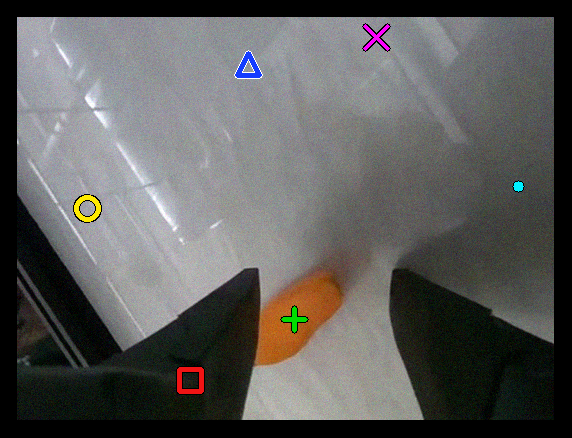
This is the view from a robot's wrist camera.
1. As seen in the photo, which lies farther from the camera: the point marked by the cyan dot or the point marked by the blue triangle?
point marked by the blue triangle
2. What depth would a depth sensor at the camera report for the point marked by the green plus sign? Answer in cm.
11.3
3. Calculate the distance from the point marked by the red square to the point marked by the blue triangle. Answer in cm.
8.3
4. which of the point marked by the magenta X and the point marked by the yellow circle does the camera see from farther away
point marked by the yellow circle
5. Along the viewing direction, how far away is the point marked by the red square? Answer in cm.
5.0
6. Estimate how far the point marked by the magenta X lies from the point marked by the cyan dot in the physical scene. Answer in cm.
4.5
